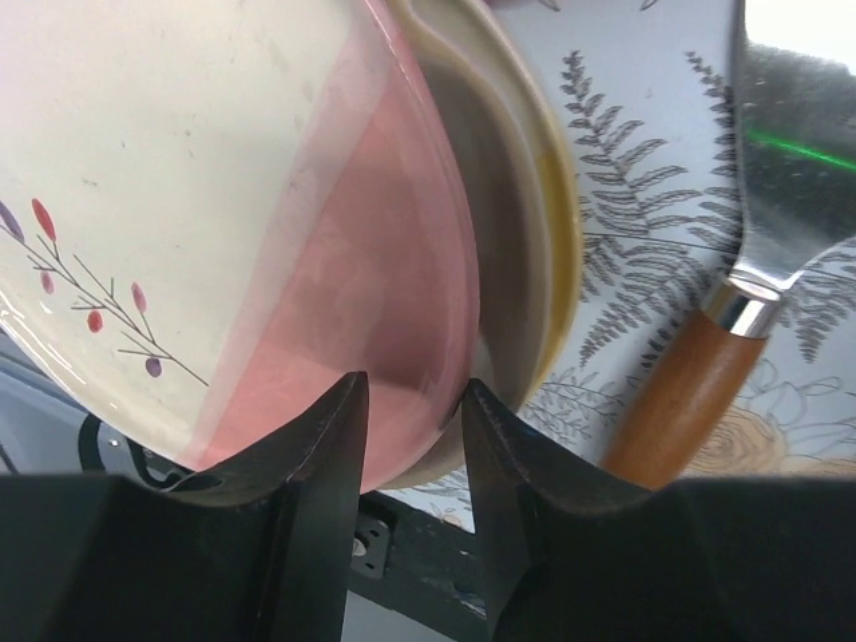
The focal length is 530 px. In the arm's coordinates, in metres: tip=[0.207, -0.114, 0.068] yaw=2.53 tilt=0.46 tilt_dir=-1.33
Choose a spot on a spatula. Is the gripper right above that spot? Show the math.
Spatula: at (729, 308)
Spot straight below the gripper: (426, 366)
Offset right in the picture ~ 0.078 m
Offset up in the picture ~ 0.024 m
Picture right, in the arm's axes = (cos(yaw), sin(yaw)) = (cos(2.53), sin(2.53)) = (-0.819, 0.574)
Picture up, in the arm's axes = (-sin(yaw), cos(yaw)) = (-0.574, -0.819)
Move = offset right * picture right + offset up * picture up = 0.078 * (-0.819, 0.574) + 0.024 * (-0.574, -0.819) = (-0.078, 0.025) m
New position = tip + move = (0.207, -0.114) + (-0.078, 0.025) = (0.129, -0.089) m
Distance to move = sqrt((-0.078)**2 + 0.025**2) = 0.082 m
Lined up (within 0.02 m)? 0.082 >= 0.02, so no
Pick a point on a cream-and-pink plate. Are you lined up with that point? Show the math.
Cream-and-pink plate: at (201, 161)
Spot straight below the gripper: (426, 366)
Offset right in the picture ~ -0.090 m
Offset up in the picture ~ 0.047 m
Picture right, in the arm's axes = (cos(yaw), sin(yaw)) = (cos(2.53), sin(2.53)) = (-0.819, 0.574)
Picture up, in the arm's axes = (-sin(yaw), cos(yaw)) = (-0.574, -0.819)
Move = offset right * picture right + offset up * picture up = -0.090 * (-0.819, 0.574) + 0.047 * (-0.574, -0.819) = (0.047, -0.090) m
New position = tip + move = (0.207, -0.114) + (0.047, -0.090) = (0.254, -0.204) m
Distance to move = sqrt(0.047**2 + (-0.090)**2) = 0.102 m
Lined up (within 0.02 m)? 0.102 >= 0.02, so no
